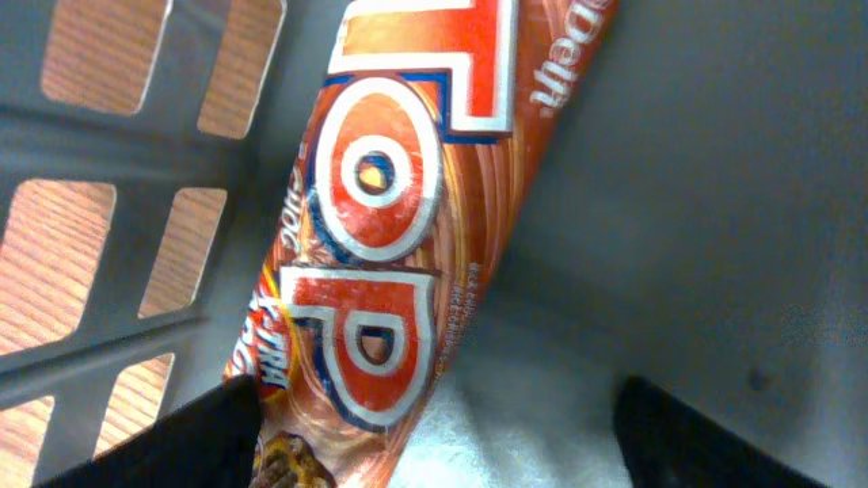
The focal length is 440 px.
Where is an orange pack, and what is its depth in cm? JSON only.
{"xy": [456, 72], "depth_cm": 7.8}
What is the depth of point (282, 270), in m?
0.086
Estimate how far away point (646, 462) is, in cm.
8.3
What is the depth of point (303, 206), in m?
0.085
